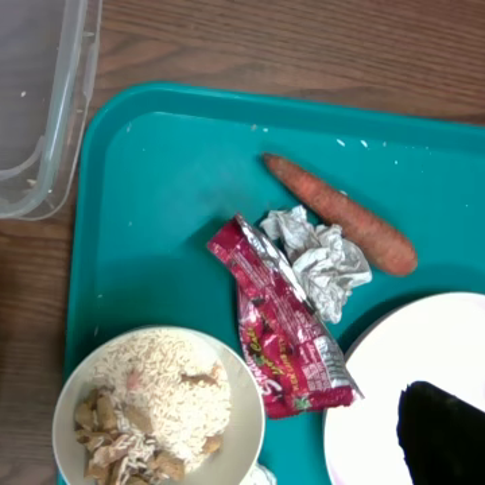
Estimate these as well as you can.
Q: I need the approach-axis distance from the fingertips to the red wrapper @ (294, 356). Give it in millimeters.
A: 140
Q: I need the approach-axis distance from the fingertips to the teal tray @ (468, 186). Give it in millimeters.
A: 233
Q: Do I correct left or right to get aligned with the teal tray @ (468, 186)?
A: right
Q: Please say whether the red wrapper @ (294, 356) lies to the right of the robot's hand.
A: yes
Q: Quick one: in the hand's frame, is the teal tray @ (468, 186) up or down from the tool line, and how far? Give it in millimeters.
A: 29 down
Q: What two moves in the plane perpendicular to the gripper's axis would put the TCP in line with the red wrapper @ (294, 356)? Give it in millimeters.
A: 63 right, 107 down
